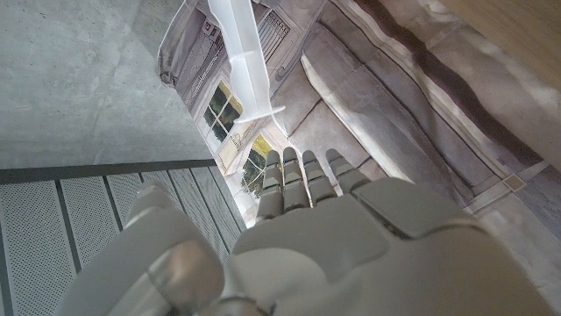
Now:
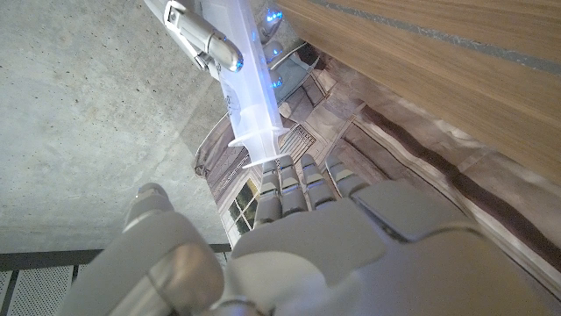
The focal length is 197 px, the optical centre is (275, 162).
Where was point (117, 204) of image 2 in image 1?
[79, 117]
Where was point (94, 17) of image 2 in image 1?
out of view
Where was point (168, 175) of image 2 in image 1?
[131, 83]
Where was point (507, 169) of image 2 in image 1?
[470, 42]
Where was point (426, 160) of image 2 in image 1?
[398, 39]
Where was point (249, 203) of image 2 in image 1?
[223, 107]
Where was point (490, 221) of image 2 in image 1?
[441, 95]
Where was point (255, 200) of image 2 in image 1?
[230, 104]
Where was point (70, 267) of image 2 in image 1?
[51, 182]
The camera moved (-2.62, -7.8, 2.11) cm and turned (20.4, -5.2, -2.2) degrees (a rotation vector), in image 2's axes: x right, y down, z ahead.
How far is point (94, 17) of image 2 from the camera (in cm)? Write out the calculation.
Same point in image 1: out of view, so can't triangulate
Depth by eye: about 58.2 cm
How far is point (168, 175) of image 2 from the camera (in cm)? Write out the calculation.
Same point in image 1: (131, 83)
Lens distortion: small, but non-square pixels can throw off triangulation
Depth by eye: about 108.9 cm
